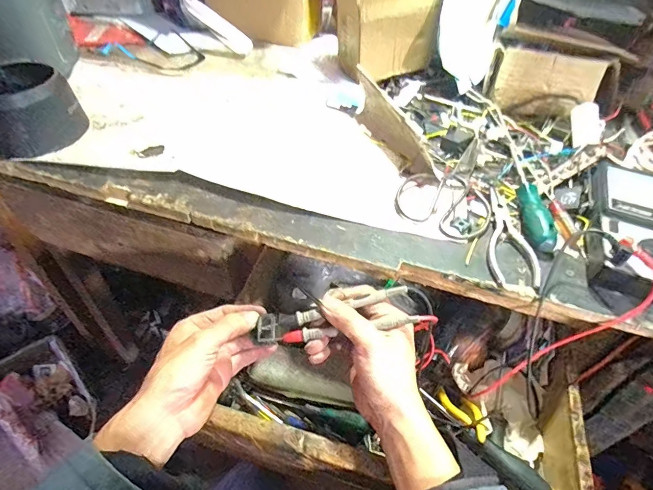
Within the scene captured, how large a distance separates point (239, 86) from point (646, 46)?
632 mm

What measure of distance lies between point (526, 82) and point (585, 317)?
37.0 cm

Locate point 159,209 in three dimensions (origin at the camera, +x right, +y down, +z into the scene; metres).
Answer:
(-0.197, -0.041, 0.457)

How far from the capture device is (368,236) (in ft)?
1.431

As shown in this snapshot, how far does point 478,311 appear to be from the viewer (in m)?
0.517

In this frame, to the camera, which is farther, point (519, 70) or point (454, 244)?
point (519, 70)

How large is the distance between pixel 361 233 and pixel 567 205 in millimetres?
249

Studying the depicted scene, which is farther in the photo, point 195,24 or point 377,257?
point 195,24

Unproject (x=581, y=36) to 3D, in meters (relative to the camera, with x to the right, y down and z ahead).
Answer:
(0.379, -0.311, 0.575)

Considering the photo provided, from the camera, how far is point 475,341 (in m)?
0.508

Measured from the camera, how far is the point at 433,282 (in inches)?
18.25

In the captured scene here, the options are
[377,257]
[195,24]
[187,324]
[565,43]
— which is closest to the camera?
[187,324]

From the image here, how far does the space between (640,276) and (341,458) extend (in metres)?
0.328

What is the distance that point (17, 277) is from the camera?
1.046 meters

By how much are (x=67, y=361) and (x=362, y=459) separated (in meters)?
0.955

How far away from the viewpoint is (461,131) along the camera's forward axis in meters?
0.599

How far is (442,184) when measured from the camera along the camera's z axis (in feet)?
1.600

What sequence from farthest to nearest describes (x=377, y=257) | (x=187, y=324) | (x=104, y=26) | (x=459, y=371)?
(x=104, y=26) > (x=459, y=371) > (x=377, y=257) > (x=187, y=324)

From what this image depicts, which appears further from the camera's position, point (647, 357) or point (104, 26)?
point (104, 26)

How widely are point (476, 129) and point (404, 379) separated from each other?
0.414 meters

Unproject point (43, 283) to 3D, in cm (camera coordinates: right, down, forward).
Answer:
(-78.0, 10.8, 106.6)

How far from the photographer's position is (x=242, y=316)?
37.9 cm

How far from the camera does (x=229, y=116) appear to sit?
2.069 feet
